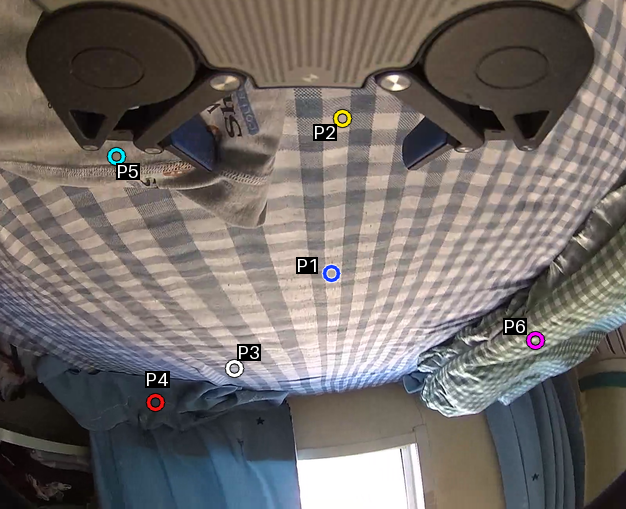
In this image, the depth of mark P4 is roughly 831 mm.
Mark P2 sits 153 mm from the camera.
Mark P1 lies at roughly 291 mm from the camera.
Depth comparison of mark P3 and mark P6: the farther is mark P3.
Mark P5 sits 117 mm from the camera.
